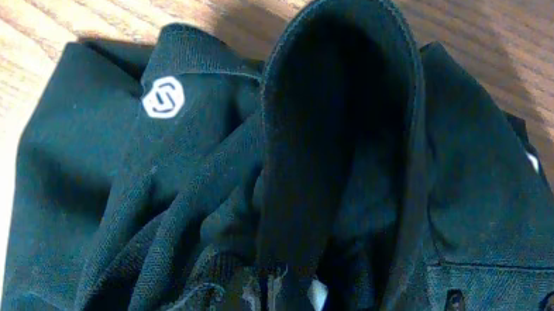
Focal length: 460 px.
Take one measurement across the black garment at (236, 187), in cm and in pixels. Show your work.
Real size ~ 20.6 cm
Endpoints: (16, 187), (547, 187)
Size in the image = 547 - 16 = 531 px
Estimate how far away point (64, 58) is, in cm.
21.7
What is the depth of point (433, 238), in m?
0.16
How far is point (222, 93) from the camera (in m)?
0.17
